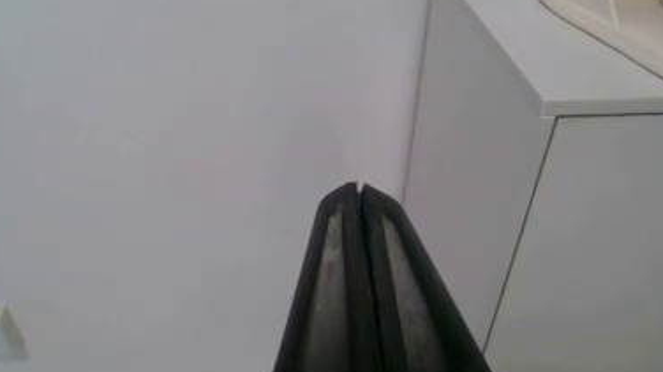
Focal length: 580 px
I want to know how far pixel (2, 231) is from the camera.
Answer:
596 millimeters
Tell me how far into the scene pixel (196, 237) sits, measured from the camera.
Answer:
629 millimeters
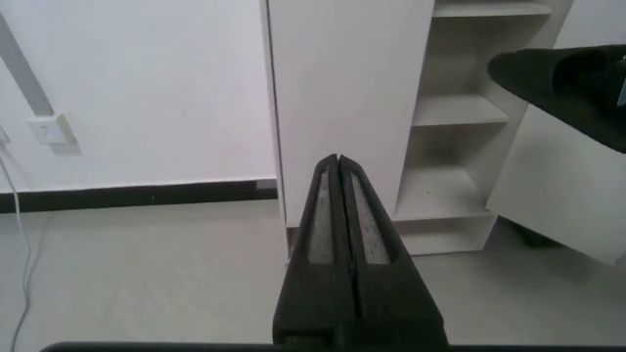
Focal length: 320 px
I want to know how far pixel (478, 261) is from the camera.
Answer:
728 millimeters
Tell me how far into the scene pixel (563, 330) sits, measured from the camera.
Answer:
607 millimeters
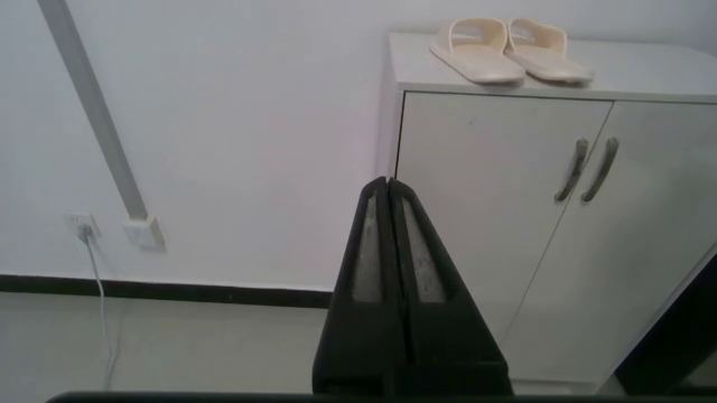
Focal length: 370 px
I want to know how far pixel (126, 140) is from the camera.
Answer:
683 millimeters
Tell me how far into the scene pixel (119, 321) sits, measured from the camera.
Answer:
881 millimeters
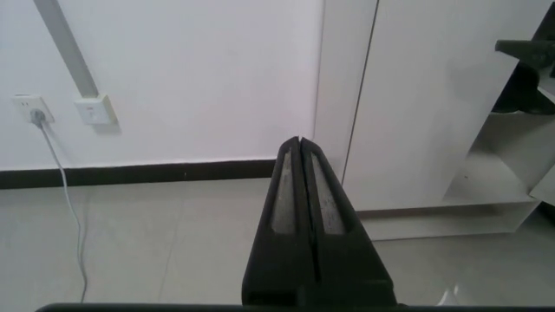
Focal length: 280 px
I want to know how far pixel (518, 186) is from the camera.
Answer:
615 millimeters
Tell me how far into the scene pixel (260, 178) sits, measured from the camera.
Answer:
785 millimeters
